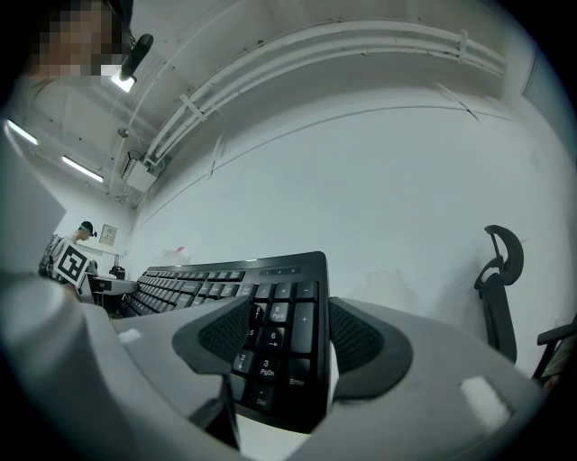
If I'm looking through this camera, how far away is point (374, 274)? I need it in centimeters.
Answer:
The camera is 37.0 centimeters from point (374, 274).
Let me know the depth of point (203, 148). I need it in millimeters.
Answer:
About 1685 millimeters from the camera.
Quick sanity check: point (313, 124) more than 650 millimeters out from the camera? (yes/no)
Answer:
yes
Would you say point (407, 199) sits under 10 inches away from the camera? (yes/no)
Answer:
no
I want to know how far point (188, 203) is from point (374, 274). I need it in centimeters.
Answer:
Around 166.3 centimeters.
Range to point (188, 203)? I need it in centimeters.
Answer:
Its depth is about 127.5 centimeters.
